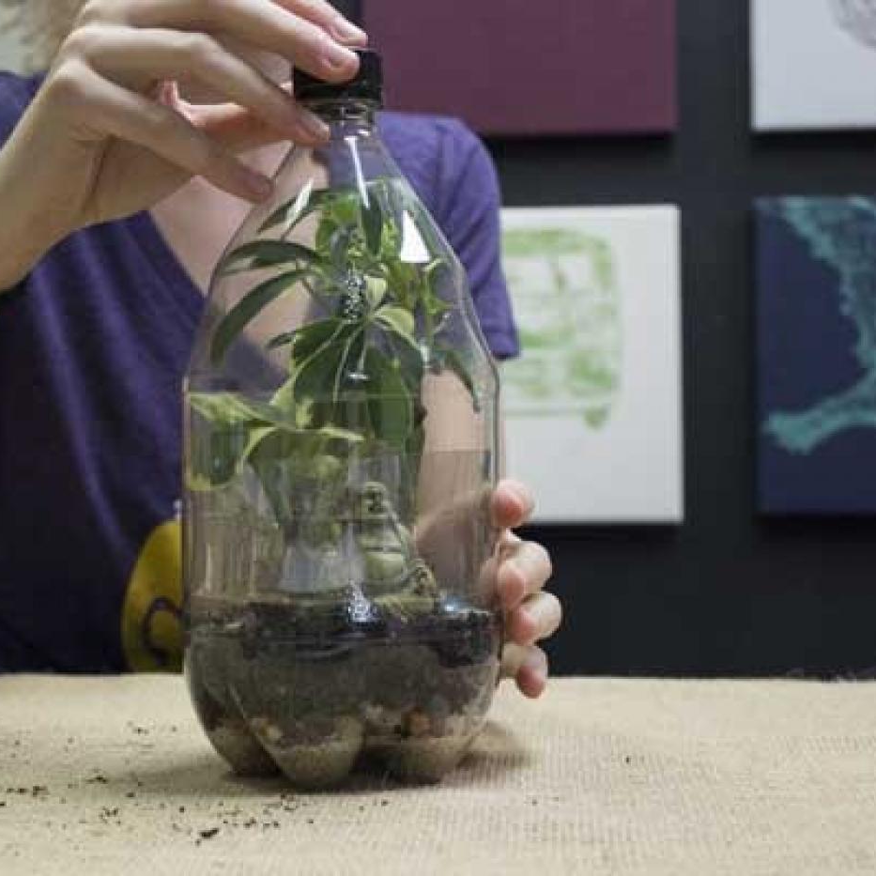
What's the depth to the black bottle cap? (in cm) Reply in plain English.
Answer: Somewhere near 87.9 centimeters.
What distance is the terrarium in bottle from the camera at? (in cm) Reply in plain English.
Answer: Estimated at 83.6 centimeters.
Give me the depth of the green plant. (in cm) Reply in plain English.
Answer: Around 84.4 centimeters.
